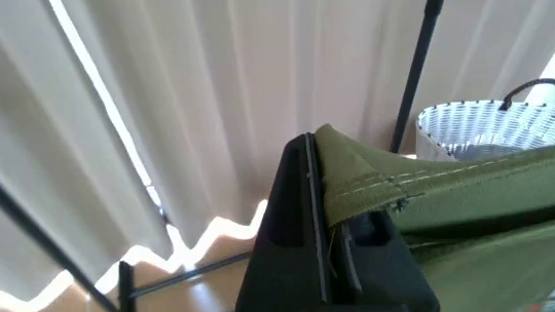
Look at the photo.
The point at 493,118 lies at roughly 84.9 cm from the camera.
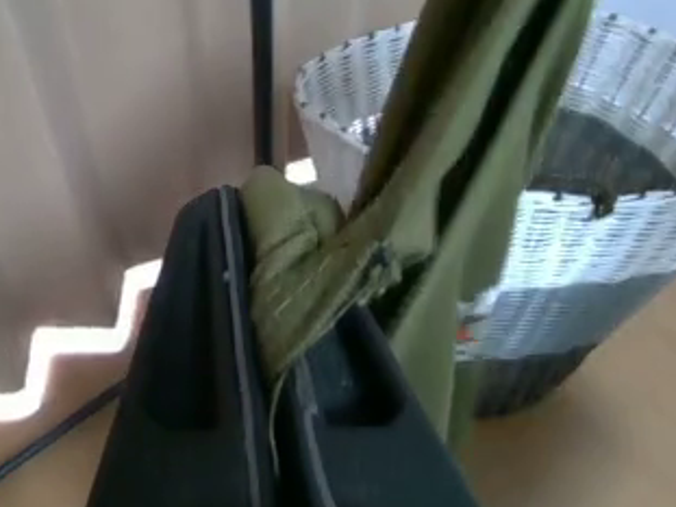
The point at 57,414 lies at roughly 105.0 cm from the camera.
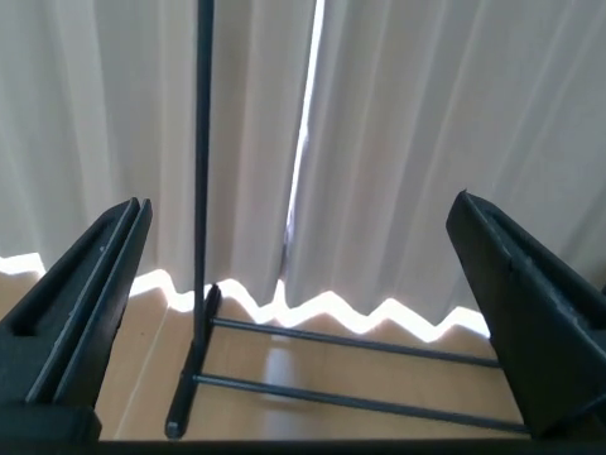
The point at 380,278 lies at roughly 104.0 cm from the camera.
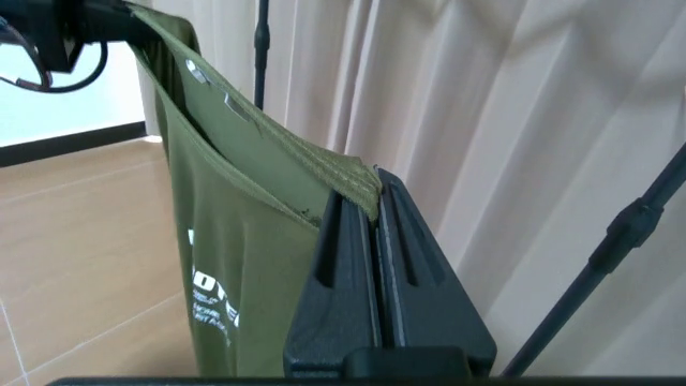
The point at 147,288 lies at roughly 112.5 cm from the camera.
